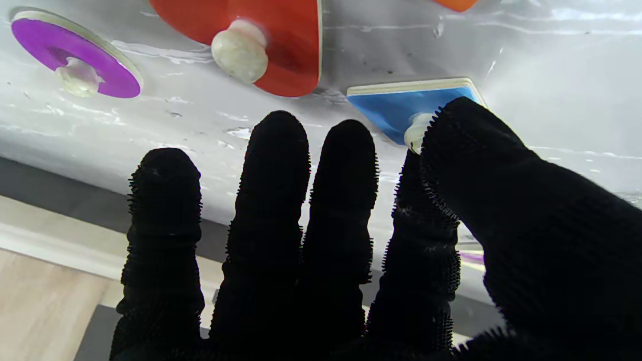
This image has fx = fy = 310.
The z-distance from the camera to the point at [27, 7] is 0.090 metres.
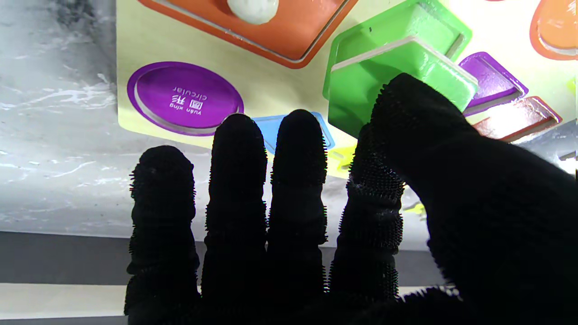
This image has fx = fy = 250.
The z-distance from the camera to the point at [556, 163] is 0.211 metres.
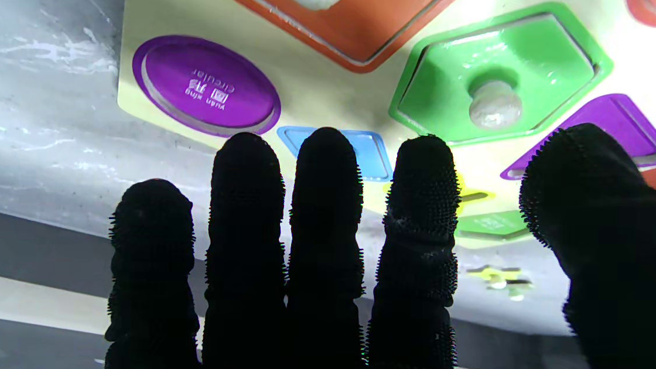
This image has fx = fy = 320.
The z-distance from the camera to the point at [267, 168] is 0.083 metres.
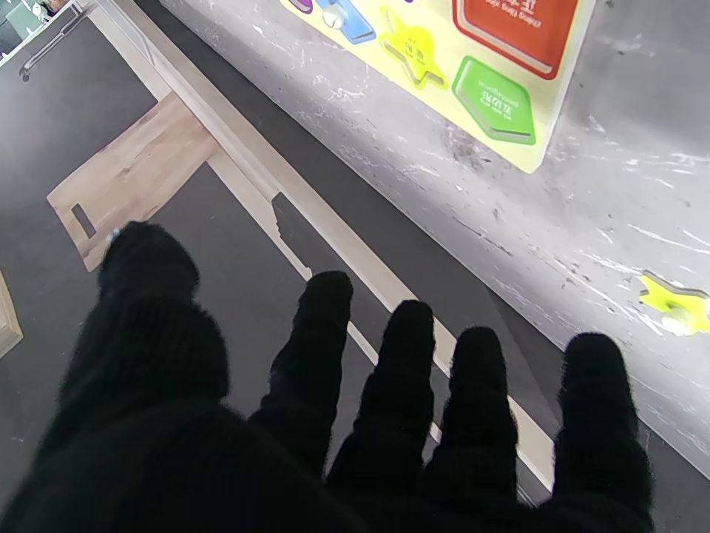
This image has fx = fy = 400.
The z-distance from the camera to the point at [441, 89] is 0.207 metres.
